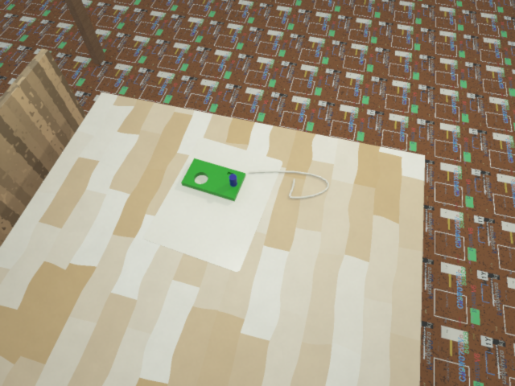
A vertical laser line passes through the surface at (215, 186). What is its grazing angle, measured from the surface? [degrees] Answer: about 90 degrees
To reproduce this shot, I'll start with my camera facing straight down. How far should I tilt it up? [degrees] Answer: about 31 degrees
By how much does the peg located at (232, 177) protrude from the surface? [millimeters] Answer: about 29 millimeters
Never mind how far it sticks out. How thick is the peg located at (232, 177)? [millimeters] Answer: about 18 millimeters
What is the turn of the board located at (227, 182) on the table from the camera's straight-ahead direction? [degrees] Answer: about 71 degrees
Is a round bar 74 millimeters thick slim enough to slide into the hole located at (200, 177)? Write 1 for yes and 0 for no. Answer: 0
